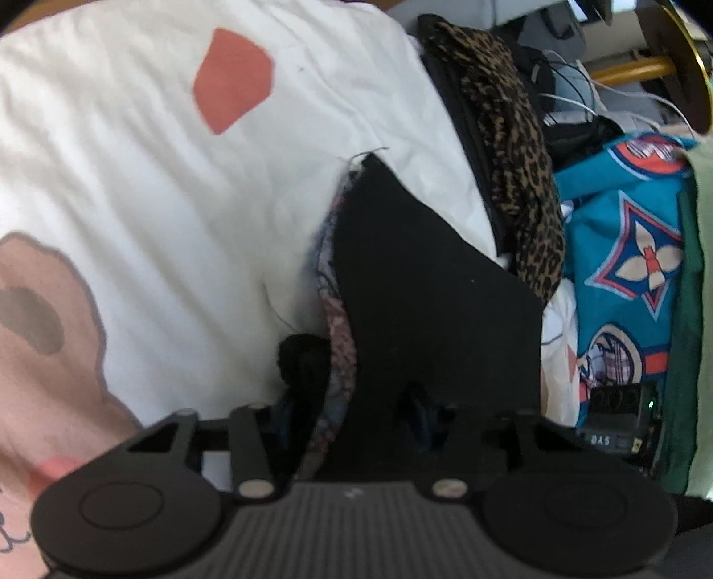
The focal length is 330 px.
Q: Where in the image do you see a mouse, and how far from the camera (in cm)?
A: No mouse in view.
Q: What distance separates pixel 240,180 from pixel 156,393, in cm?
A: 10.9
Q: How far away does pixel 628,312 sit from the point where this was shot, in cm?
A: 40.0
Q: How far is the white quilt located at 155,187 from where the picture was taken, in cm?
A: 12.4
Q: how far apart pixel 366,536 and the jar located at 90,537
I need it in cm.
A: Not in frame.
